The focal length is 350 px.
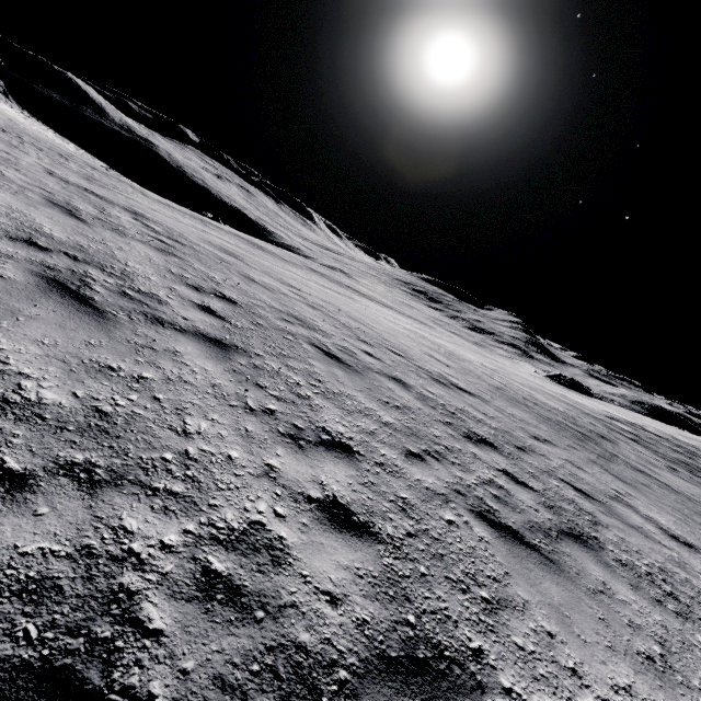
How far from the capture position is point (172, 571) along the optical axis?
1.96 metres

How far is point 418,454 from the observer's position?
16.1ft

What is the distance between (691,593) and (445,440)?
13.7 ft

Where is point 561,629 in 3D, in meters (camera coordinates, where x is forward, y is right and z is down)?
(3.13, 1.89, 2.49)

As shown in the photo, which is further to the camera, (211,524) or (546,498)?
(546,498)

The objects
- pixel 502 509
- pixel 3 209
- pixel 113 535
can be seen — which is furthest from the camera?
pixel 3 209

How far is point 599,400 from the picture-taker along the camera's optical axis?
6306cm

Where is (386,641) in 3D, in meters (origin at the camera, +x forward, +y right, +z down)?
(2.22, 0.23, 1.85)

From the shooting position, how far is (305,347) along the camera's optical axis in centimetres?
656

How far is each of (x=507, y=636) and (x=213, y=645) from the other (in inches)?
90.5

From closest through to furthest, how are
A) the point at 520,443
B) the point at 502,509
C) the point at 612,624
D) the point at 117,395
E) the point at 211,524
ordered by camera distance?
the point at 211,524 → the point at 117,395 → the point at 612,624 → the point at 502,509 → the point at 520,443

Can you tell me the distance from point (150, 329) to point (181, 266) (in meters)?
3.42

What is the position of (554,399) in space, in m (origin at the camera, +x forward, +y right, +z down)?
(21.55, 12.56, 3.00)

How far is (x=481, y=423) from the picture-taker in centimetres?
802

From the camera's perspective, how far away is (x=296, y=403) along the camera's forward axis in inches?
175

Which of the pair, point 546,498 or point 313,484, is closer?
point 313,484

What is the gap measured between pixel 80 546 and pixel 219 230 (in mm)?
48605

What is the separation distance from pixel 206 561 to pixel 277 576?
1.51ft

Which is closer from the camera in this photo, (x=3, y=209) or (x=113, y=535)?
(x=113, y=535)

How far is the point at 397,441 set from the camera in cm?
491

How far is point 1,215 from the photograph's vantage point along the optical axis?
4949mm

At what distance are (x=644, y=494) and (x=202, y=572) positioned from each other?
39.6 ft

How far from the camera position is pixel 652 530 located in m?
7.05
